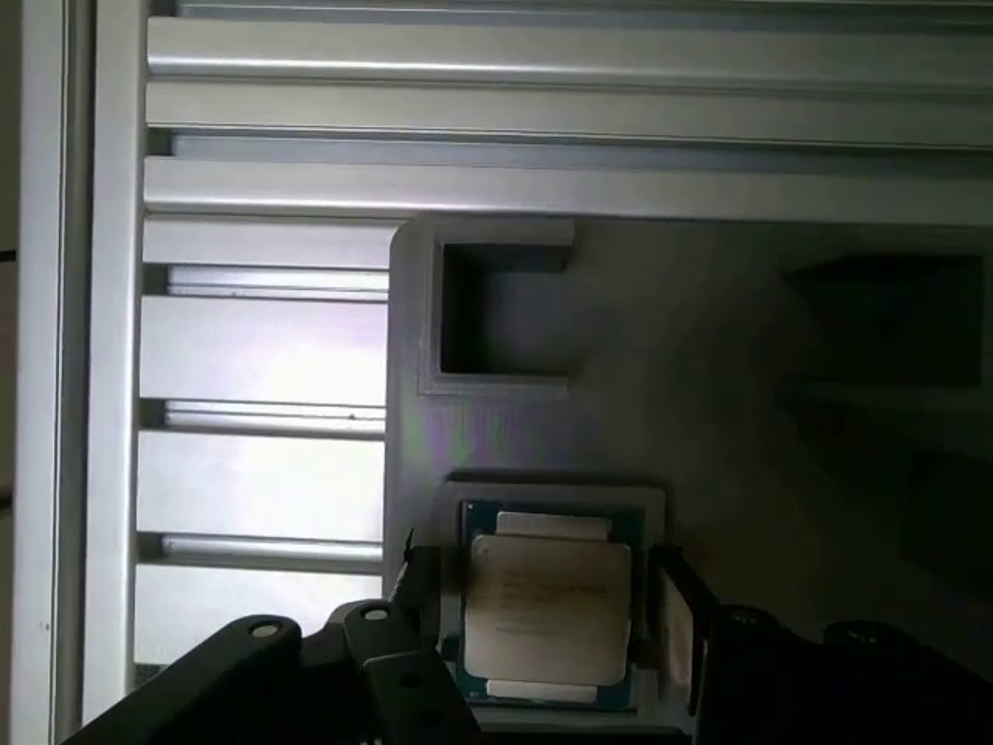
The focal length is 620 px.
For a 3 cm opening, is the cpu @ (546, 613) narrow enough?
Nope
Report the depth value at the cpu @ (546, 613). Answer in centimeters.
Around 16.1 cm
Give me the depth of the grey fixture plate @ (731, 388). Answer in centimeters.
Around 16.8 cm
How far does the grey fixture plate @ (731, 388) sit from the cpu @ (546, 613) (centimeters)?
Around 7.8 cm
